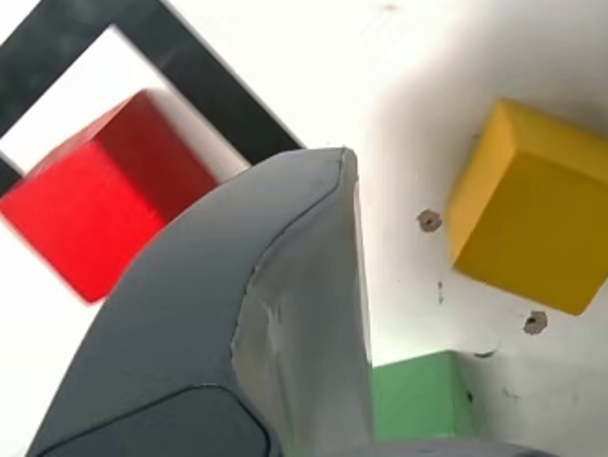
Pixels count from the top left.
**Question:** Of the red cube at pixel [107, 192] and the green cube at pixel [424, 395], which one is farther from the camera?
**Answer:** The green cube

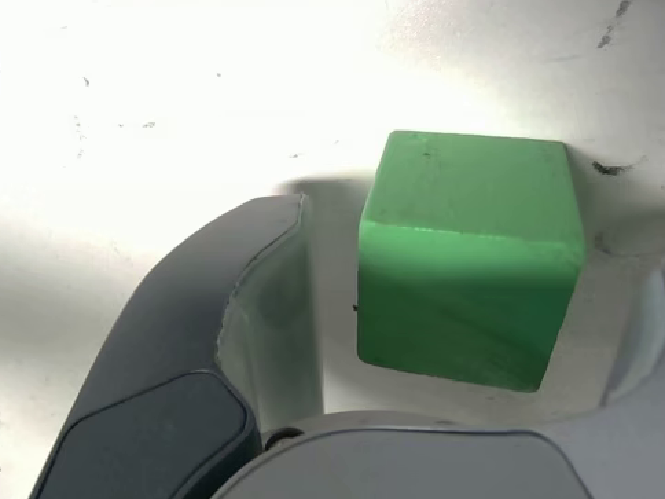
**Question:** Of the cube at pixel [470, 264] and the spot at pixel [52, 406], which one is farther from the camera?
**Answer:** The spot at pixel [52, 406]

